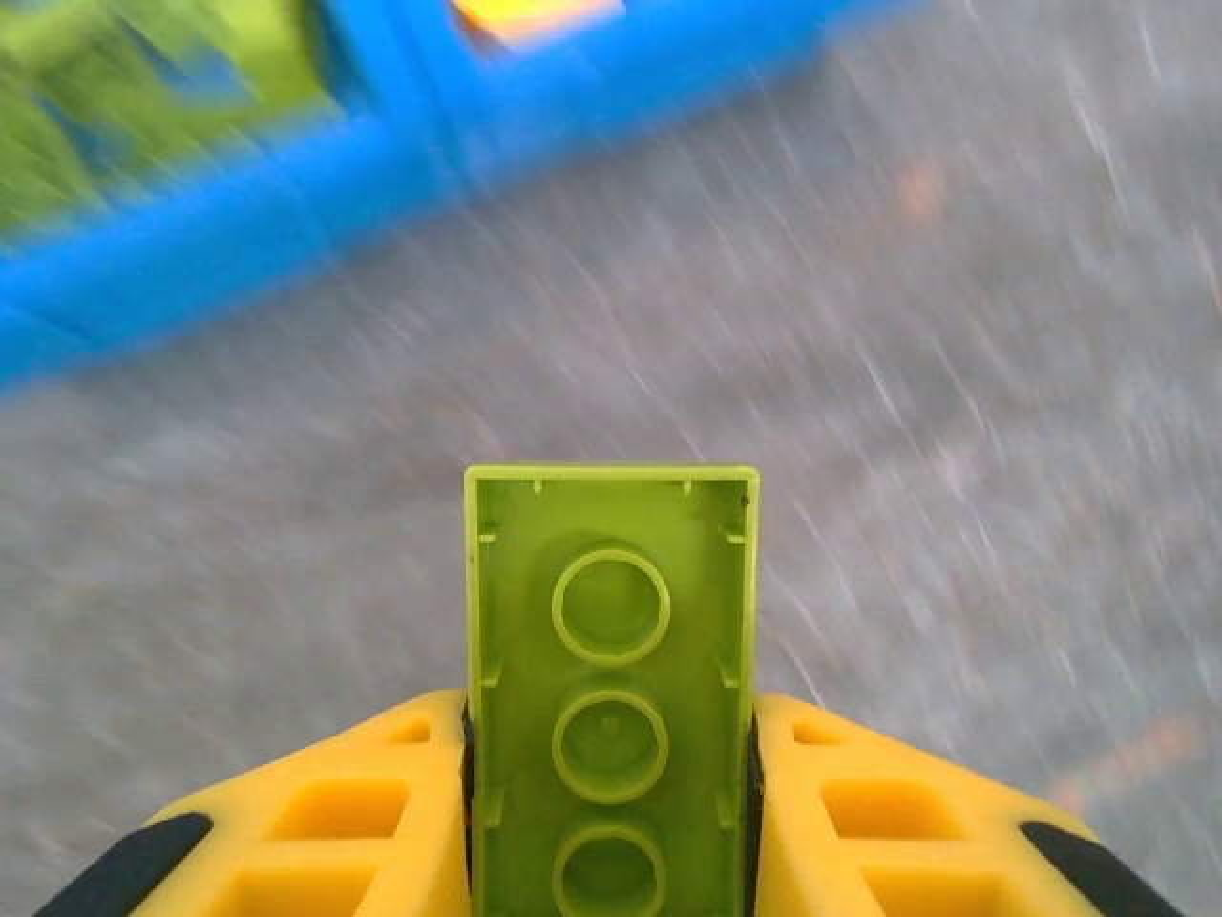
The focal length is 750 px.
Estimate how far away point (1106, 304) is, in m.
0.223
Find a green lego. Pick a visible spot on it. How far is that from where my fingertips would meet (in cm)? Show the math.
Where the fingertips would meet: pixel (611, 738), depth: about 9.4 cm
Green lego: pixel (608, 574), depth: about 8.7 cm
Ahead = object depth - fingertip depth = 8.7 - 9.4 = -0.7 cm
Right of the fingertips: about 0.0 cm
Down from the fingertips: about -2.2 cm
Total distance = sqrt(ahead^2 + right^2 + down^2) = sqrt((-0.7)^2 + 0.0^2 + (-2.2)^2) = 2.3 cm
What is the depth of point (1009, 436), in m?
0.213
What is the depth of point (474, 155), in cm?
20.3
